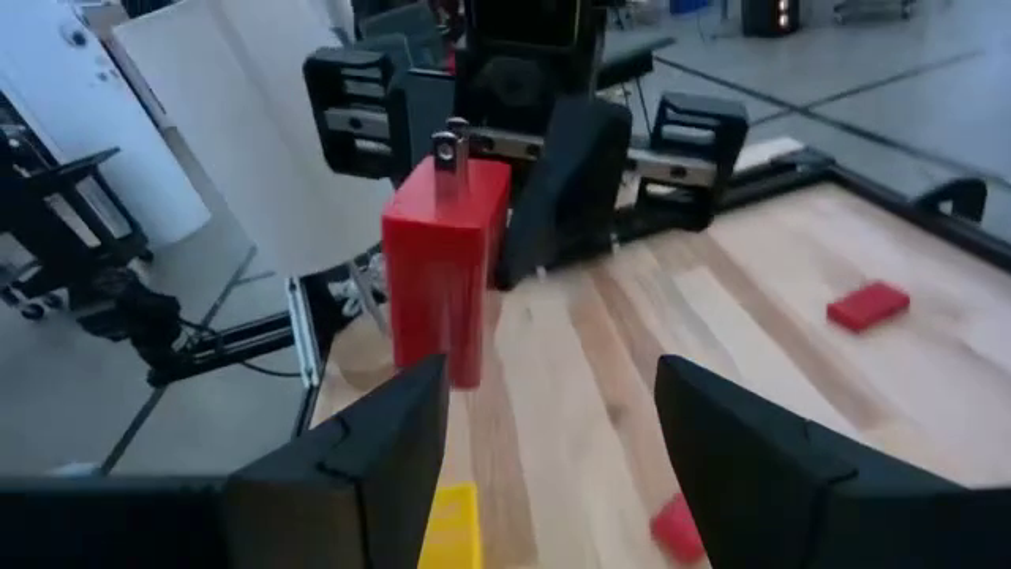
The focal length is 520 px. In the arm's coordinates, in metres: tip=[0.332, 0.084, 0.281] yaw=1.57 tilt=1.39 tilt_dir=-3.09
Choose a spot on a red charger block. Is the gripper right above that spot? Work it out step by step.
Red charger block: at (439, 231)
Spot straight below the gripper: below the image
Error right in the image ≈ -0.021 m
Error up in the image ≈ 0.031 m
Image right, in the arm's axes = (cos(yaw), sin(yaw)) = (cos(1.57), sin(1.57)) = (0.001, 1.000)
Image up, in the arm's axes = (-sin(yaw), cos(yaw)) = (-1.000, 0.001)
Move = error right * image right + error up * image up = -0.021 * (0.001, 1.000) + 0.031 * (-1.000, 0.001) = (-0.031, -0.021) m
Target = tip + move = (0.332, 0.084) + (-0.031, -0.021) = (0.301, 0.063) m
Length of the move = sqrt((-0.031)^2 + (-0.021)^2) = 0.037 m
Lined up (within 0.02 m)? 0.037 >= 0.02, so no
